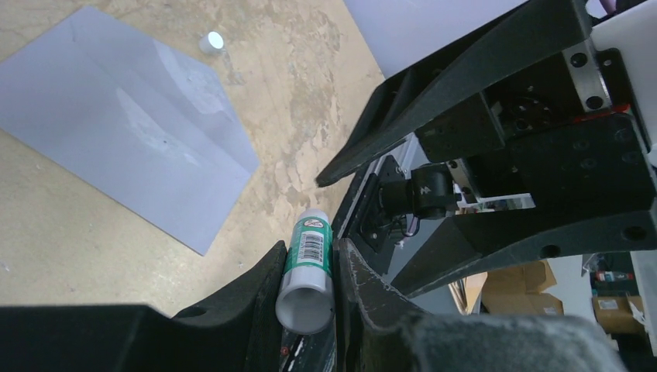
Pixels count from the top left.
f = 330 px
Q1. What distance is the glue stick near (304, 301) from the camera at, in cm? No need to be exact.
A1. 11

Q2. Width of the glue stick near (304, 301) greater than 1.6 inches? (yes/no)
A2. No

